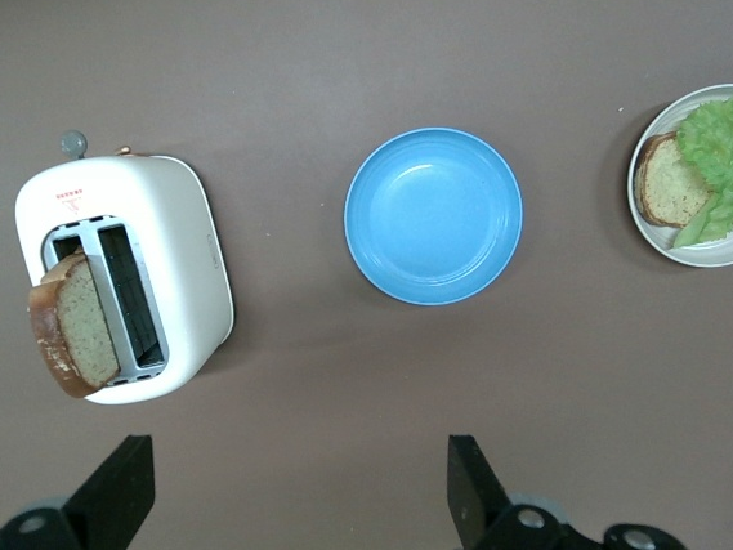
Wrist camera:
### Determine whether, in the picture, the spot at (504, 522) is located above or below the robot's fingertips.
Below

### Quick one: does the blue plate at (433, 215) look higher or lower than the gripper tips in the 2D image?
Higher

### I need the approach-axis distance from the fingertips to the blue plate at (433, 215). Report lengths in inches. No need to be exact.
17 in

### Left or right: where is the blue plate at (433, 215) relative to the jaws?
Right

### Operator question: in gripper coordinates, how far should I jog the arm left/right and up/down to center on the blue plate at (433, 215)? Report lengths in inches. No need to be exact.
Right 5 in, up 3 in

